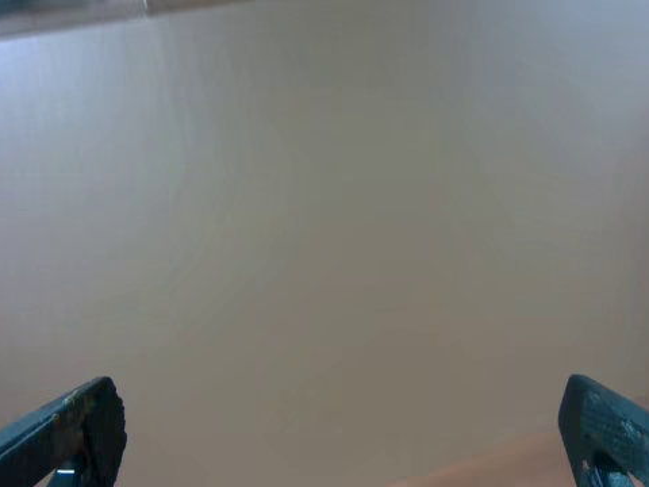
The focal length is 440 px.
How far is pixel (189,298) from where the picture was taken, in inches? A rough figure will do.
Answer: Estimated at 24 inches.
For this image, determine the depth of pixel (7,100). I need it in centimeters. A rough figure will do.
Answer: 60 centimeters or so.
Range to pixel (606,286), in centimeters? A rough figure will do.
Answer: About 68 centimeters.
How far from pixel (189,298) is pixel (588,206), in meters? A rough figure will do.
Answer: Around 0.63 meters, point to point.
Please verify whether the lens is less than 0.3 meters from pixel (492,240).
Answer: No
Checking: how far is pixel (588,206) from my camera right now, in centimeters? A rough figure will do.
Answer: I'd estimate 68 centimeters.
